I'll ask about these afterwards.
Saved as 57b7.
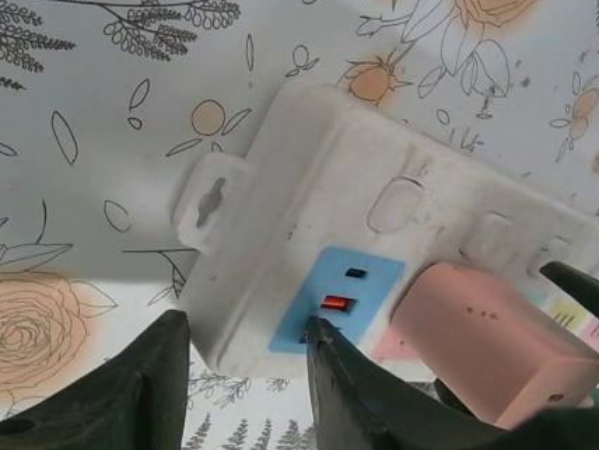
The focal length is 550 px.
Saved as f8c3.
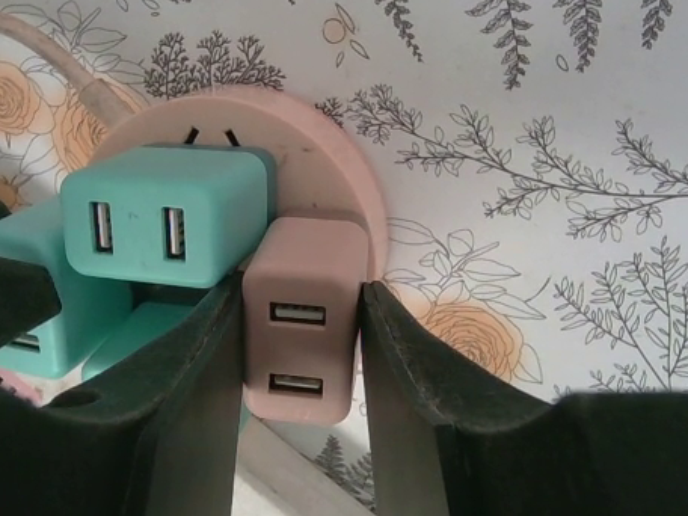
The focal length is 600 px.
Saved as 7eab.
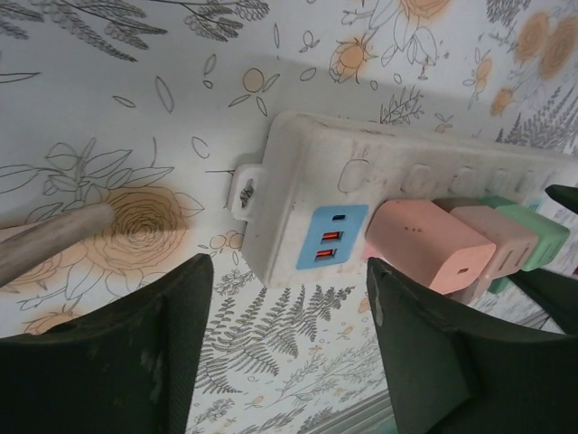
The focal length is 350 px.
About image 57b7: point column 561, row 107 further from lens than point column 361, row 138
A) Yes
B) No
A)
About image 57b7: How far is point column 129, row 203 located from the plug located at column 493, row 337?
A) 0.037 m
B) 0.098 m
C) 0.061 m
B)
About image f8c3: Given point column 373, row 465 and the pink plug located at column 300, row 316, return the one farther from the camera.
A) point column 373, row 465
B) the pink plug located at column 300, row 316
B)
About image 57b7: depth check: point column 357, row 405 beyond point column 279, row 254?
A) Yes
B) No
B)
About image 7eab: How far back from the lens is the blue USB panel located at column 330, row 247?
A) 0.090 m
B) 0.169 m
B)
